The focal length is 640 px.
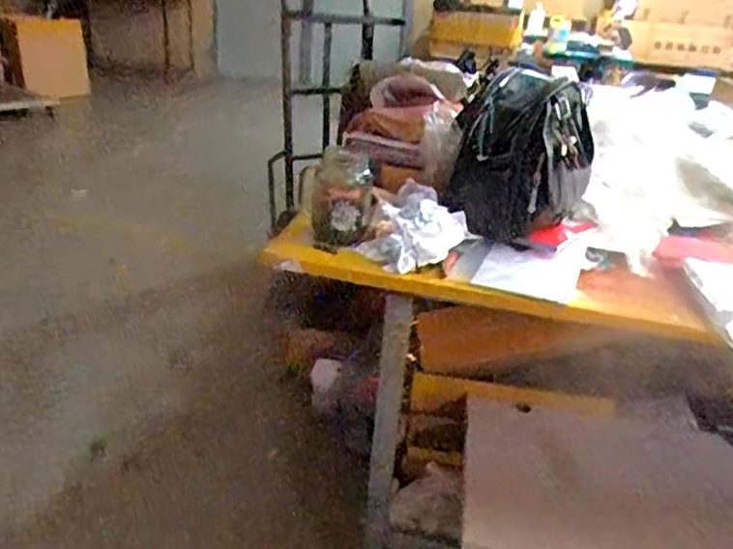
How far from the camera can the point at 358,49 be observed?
1.97 metres

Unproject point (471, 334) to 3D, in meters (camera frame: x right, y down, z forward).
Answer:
(0.213, 0.122, 1.302)

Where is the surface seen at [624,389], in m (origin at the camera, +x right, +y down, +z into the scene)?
(0.524, 0.233, 1.306)

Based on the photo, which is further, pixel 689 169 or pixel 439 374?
pixel 439 374

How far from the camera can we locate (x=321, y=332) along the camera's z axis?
1198 millimetres

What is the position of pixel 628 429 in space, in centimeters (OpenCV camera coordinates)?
(50.3, 29.8, 123.5)

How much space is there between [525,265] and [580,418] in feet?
1.64

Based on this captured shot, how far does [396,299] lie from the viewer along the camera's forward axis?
3.281 feet

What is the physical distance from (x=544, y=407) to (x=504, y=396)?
0.268 ft

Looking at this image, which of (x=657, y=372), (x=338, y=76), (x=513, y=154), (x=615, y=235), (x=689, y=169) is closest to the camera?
(x=513, y=154)

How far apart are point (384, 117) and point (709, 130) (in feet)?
2.13

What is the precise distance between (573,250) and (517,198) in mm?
120

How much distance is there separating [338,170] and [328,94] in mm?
1451

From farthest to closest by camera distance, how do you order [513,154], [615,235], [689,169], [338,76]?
[338,76]
[689,169]
[615,235]
[513,154]

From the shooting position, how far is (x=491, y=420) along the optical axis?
48.78 inches

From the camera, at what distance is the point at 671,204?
3.508 ft

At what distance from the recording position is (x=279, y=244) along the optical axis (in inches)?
39.09

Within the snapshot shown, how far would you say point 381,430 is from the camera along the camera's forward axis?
1.15 meters

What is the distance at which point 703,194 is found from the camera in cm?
109.2

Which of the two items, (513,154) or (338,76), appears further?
(338,76)

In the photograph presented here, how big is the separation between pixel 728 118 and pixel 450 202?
0.75m

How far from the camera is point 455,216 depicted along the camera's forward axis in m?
0.91

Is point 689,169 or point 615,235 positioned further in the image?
point 689,169
